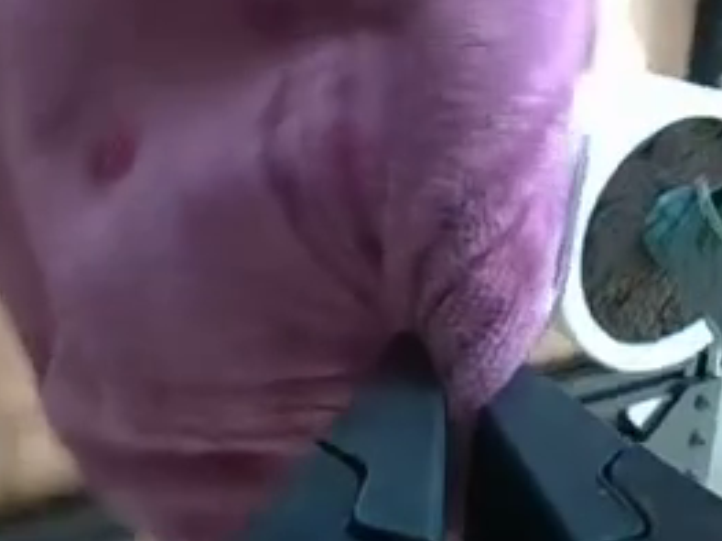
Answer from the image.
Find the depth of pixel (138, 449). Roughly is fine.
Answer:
It's roughly 5 in from the lens.
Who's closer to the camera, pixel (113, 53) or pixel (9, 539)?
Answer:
Pixel (113, 53), it seems.
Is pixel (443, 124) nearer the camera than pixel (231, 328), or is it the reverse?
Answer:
pixel (443, 124)
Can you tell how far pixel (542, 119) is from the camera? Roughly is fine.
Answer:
About 4 in.
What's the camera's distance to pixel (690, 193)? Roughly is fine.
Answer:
Maybe 11 in.
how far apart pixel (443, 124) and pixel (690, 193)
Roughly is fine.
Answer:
Looks like 8 in.
